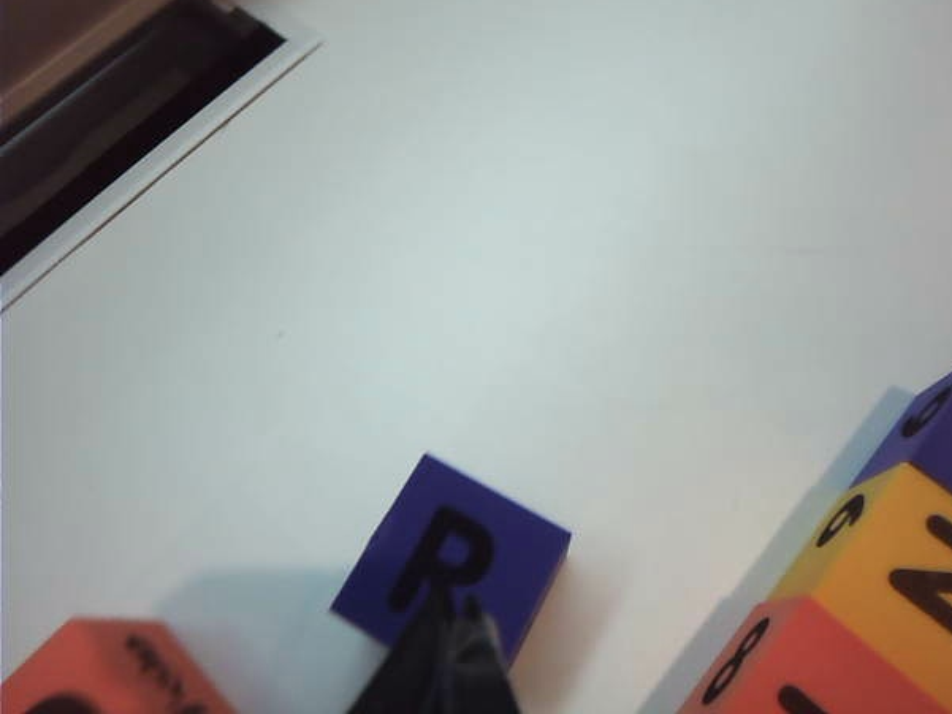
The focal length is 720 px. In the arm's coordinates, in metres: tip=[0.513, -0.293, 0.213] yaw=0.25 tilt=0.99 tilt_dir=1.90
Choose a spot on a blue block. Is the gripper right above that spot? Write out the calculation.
Blue block: pixel (452, 531)
Spot straight below the gripper: (540, 675)
Offset right in the picture ≈ -0.022 m
Offset up in the picture ≈ 0.036 m
Picture right, in the arm's axes = (cos(yaw), sin(yaw)) = (cos(0.25), sin(0.25)) = (0.969, 0.247)
Picture up, in the arm's axes = (-sin(yaw), cos(yaw)) = (-0.247, 0.969)
Move = offset right × picture right + offset up × picture up = -0.022 × (0.969, 0.247) + 0.036 × (-0.247, 0.969) = (-0.030, 0.029) m
Goal = tip + move = (0.513, -0.293) + (-0.030, 0.029) = (0.483, -0.264) m
Length of the move = √((-0.030)² + 0.029²) = 0.042 m
Lined up (within 0.02 m)? 0.042 ≥ 0.02, so no
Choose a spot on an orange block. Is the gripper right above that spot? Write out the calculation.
Orange block: pixel (100, 665)
Spot straight below the gripper: (540, 675)
Offset right in the picture ≈ -0.115 m
Offset up in the picture ≈ -0.002 m
Picture right, in the arm's axes = (cos(yaw), sin(yaw)) = (cos(0.25), sin(0.25)) = (0.969, 0.247)
Picture up, in the arm's axes = (-sin(yaw), cos(yaw)) = (-0.247, 0.969)
Move = offset right × picture right + offset up × picture up = -0.115 × (0.969, 0.247) + (-0.002) × (-0.247, 0.969) = (-0.111, -0.030) m
Goal = tip + move = (0.513, -0.293) + (-0.111, -0.030) = (0.402, -0.323) m
Length of the move = √((-0.111)² + (-0.030)²) = 0.115 m
Lined up (within 0.02 m)? 0.115 ≥ 0.02, so no
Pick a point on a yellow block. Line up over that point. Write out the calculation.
Yellow block: pixel (903, 562)
Spot straight below the gripper: (540, 675)
Offset right in the picture ≈ 0.103 m
Offset up in the picture ≈ 0.028 m
Picture right, in the arm's axes = (cos(yaw), sin(yaw)) = (cos(0.25), sin(0.25)) = (0.969, 0.247)
Picture up, in the arm's axes = (-sin(yaw), cos(yaw)) = (-0.247, 0.969)
Move = offset right × picture right + offset up × picture up = 0.103 × (0.969, 0.247) + 0.028 × (-0.247, 0.969) = (0.093, 0.053) m
Goal = tip + move = (0.513, -0.293) + (0.093, 0.053) = (0.606, -0.240) m
Length of the move = √(0.093² + 0.053²) = 0.107 m
Already lined up (within 0.02 m)? 0.107 ≥ 0.02, so no
